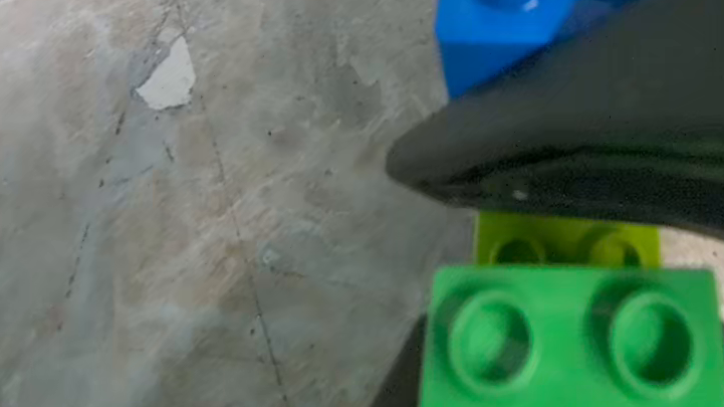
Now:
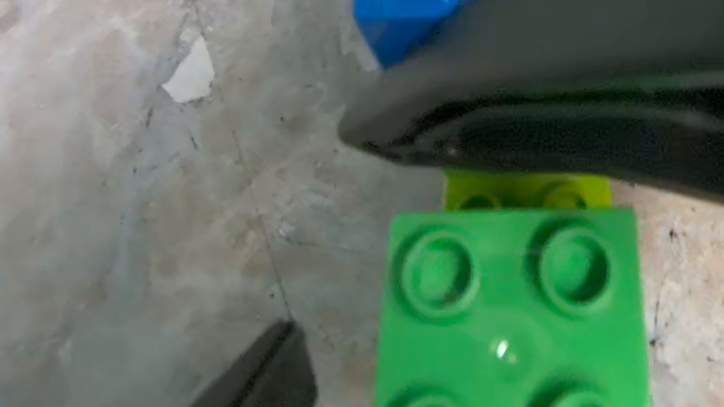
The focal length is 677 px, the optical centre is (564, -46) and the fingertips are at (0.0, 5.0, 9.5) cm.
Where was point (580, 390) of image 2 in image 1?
out of view
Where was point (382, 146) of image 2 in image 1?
[433, 184]
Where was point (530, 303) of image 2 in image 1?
[597, 383]
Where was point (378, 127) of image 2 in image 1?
[439, 164]
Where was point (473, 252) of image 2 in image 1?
[531, 318]
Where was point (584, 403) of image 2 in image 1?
out of view
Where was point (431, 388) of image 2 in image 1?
out of view
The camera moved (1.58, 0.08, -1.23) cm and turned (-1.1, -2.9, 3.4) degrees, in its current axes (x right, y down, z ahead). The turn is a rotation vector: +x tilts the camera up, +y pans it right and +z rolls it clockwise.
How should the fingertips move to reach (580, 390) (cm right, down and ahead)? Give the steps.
Same point in image 1: out of view, so can't triangulate
Estimated depth ≈ 8.5 cm
Right of the camera ≈ 0.2 cm
Down from the camera ≈ 5.1 cm
From the fingertips = (right, down, depth) - fingertips = (0.2, 5.1, 8.5) - (0.0, 5.0, 9.5) = (0.2, 0.1, -1.0) cm
Between the fingers? yes
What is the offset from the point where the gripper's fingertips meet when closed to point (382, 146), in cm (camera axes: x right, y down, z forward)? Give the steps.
Same point in image 1: (433, 184)
Lens distortion: small
Corrected for the turn = (433, 184) rotated by (1.1, 2.9, -3.4) degrees = (482, 174)
Disparity in x = 482 - 382 = 100 px
Pixels from centre = 482 - 564 = -82 px
Depth = (focal length · move right - pixels from centre · move ahead) / disparity = (677 · 1.58 - (-82) · (-1.23)) / 100 = (1069.66 - 100.86) / 100 = 968.8 / 100 = 9.7 cm
Right of the camera = (x - centre x) · depth / focal length = (382 - 564) · 9.7 / 677 = -2.6 cm
Down from the camera = (y - centre y) · depth / focal length = (146 - (-46)) · 9.7 / 677 = 2.8 cm
From the fingertips = (right, down, depth) - fingertips = (-2.6, 2.8, 9.7) - (0.0, 5.0, 9.5) = (-2.6, -2.2, 0.2) cm
Between the fingers? no
